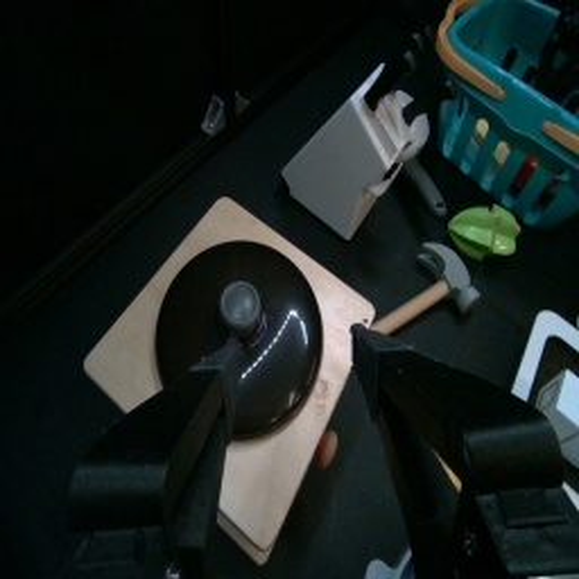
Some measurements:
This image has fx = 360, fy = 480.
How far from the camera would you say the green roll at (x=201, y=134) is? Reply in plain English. The camera can't see the green roll from here.
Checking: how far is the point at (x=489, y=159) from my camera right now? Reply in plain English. The depth is 51.3 centimeters.
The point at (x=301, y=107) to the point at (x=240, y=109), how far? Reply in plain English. Roughly 10.7 centimeters in a straight line.
